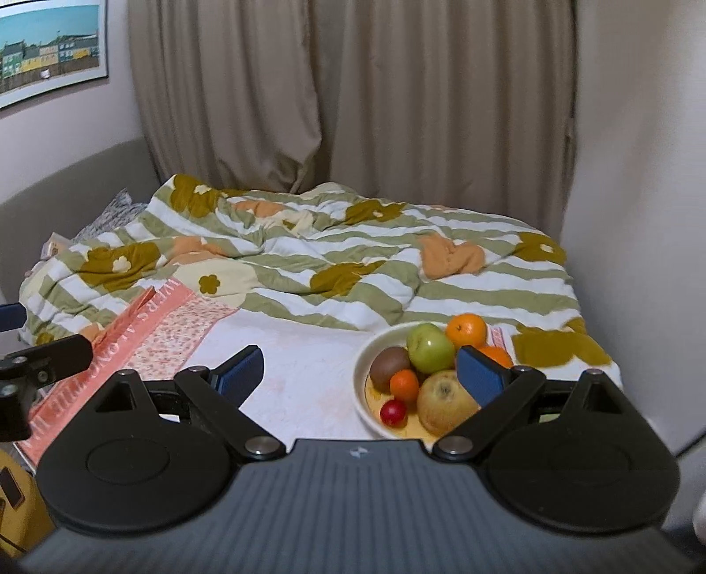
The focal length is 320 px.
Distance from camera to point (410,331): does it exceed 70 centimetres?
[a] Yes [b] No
b
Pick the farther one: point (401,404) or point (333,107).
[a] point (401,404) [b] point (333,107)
b
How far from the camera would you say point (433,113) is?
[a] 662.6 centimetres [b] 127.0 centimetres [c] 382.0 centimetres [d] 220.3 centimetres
b
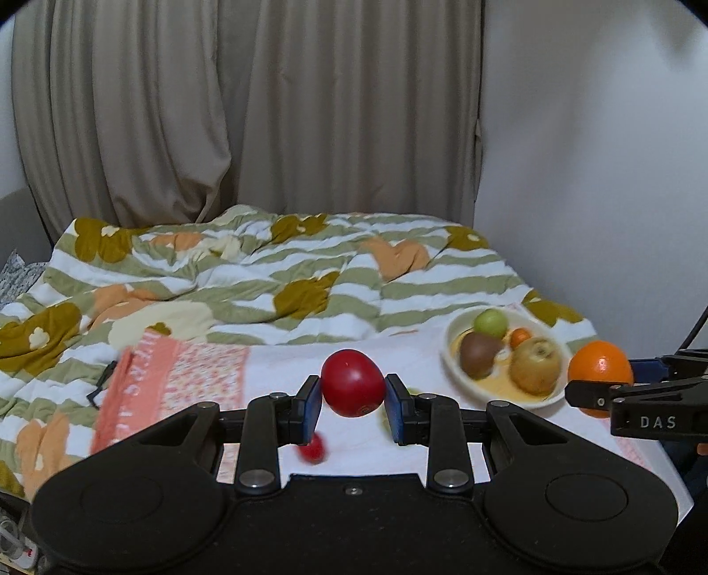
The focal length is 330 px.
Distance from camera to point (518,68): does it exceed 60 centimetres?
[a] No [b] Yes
b
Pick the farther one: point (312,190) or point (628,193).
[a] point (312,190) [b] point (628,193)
a
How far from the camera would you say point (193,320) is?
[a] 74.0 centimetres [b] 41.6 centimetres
a
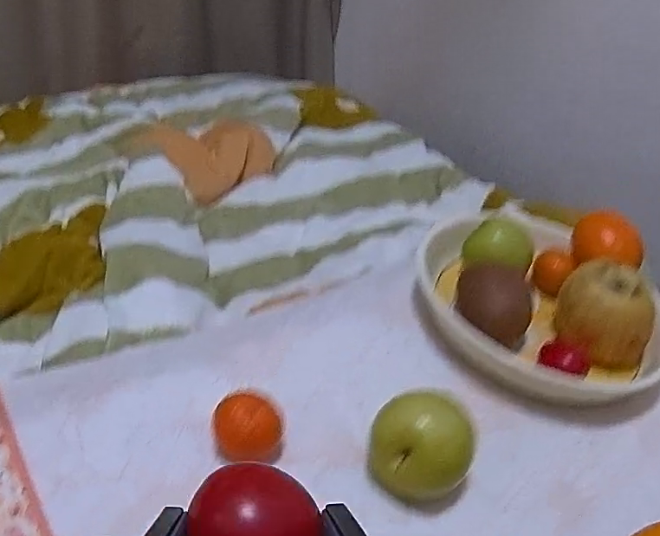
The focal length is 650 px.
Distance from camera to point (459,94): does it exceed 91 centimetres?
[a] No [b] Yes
b
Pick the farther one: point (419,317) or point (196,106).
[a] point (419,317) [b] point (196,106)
b
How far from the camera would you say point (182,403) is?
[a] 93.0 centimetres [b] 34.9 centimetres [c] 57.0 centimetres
b
